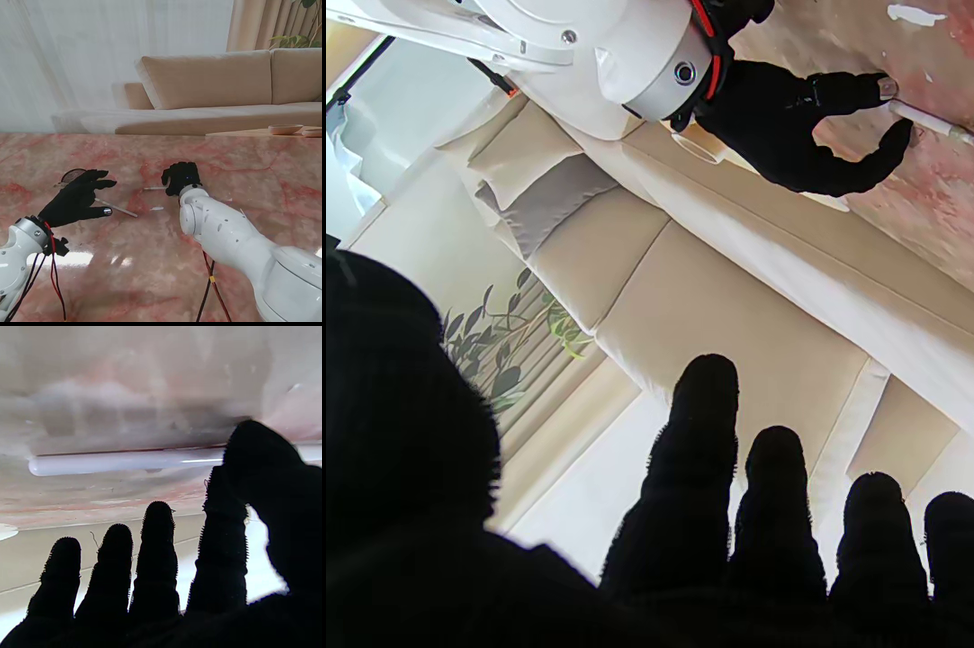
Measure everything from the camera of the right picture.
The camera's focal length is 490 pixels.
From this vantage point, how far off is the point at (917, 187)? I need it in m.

0.404 m.

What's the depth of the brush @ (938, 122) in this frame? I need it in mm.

298 mm.

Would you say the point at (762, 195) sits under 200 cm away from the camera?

Yep.

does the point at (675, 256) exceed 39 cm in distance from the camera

Yep.

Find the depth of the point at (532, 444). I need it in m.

0.738 m.

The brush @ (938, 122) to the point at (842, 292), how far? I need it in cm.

29.6 cm.

